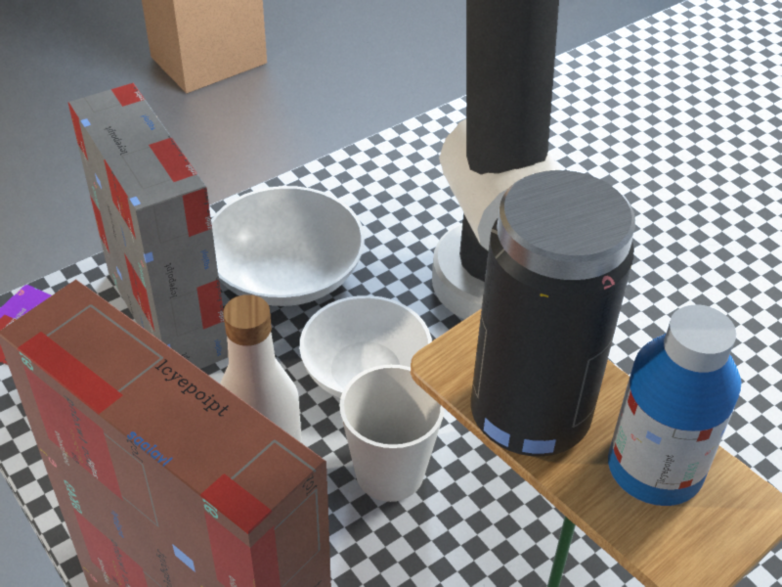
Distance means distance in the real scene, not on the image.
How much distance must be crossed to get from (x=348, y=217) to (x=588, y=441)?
20.59 inches

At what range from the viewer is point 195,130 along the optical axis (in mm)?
2198

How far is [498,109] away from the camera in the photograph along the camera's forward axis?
85.9cm

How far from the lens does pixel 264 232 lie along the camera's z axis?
1081 mm

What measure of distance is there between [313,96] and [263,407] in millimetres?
1618

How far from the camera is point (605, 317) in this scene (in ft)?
1.641

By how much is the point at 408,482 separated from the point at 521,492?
0.323ft

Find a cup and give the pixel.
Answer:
[392, 421]

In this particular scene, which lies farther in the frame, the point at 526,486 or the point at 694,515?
the point at 526,486

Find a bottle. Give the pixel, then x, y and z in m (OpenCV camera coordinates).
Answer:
(676, 408), at (0.132, 0.053, 0.502)

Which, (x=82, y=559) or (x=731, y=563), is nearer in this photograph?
(x=731, y=563)

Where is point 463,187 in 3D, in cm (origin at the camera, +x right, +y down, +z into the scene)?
(6.3, -9.1, 93.8)

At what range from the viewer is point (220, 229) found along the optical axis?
3.455 feet

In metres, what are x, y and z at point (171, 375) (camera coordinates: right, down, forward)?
(-0.119, 0.044, 0.589)

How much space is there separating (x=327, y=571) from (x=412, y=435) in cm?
27.6

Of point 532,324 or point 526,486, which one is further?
point 526,486

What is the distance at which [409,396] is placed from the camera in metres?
0.875

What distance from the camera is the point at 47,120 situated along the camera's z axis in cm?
221.0

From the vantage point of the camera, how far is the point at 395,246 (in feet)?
3.562
